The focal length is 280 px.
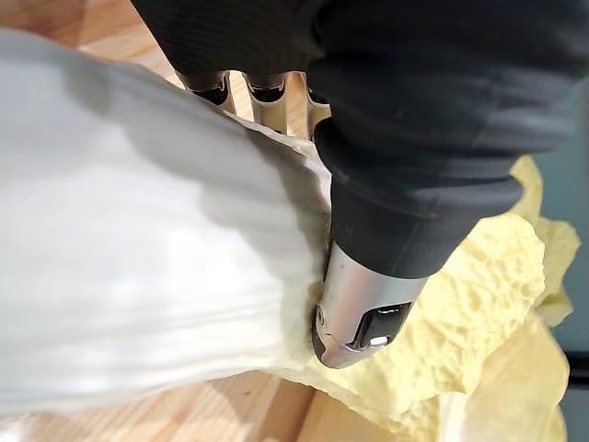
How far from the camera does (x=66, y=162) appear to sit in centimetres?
6.7

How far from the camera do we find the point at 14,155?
2.42 inches

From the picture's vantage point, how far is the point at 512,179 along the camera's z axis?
6.1cm

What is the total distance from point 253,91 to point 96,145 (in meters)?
0.08

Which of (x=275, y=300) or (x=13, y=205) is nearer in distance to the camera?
(x=13, y=205)

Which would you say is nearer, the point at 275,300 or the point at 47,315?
the point at 47,315

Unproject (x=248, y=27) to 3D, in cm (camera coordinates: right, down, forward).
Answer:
(-1.3, -4.8, 6.6)

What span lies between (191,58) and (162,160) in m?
0.04

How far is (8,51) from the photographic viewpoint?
63 mm

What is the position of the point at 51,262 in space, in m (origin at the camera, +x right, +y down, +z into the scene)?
(-0.058, 0.008, 0.064)

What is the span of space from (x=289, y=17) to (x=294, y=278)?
0.222ft

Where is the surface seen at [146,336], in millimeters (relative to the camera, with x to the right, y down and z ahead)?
(-44, 30, 79)

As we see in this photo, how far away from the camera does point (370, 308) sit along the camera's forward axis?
7.5cm

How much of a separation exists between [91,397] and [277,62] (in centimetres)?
10.6

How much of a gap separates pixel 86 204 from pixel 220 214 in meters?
0.03

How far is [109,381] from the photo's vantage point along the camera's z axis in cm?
7.8

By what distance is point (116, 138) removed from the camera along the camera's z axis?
7.2 centimetres

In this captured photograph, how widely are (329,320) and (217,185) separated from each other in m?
0.05

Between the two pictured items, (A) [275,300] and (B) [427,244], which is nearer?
(B) [427,244]

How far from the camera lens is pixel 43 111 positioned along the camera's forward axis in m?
0.07

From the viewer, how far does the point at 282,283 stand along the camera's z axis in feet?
0.29
